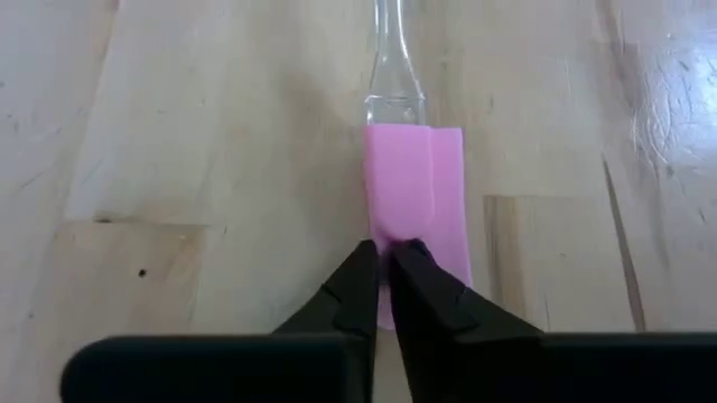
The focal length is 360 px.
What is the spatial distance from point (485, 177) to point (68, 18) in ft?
0.376

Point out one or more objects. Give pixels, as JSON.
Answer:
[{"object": "clear handle", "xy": [394, 67]}]

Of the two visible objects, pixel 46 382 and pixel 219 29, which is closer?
pixel 46 382

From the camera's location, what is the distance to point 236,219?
85mm

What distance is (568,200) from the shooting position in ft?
0.302

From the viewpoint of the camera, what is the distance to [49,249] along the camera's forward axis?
0.265ft

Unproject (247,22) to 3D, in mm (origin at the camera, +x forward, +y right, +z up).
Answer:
(97, -29, 47)

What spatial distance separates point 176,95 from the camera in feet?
0.298

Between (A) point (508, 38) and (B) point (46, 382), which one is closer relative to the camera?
(B) point (46, 382)

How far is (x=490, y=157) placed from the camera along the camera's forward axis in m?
0.093

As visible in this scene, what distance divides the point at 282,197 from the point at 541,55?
8.1cm

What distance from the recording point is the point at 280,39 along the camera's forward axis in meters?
0.096

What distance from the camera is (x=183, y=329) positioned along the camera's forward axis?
0.080 metres

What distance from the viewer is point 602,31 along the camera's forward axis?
0.104 m

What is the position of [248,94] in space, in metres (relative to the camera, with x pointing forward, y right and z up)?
(0.092, -0.028, 0.027)

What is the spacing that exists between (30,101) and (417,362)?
10.9cm

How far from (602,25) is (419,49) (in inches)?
2.18
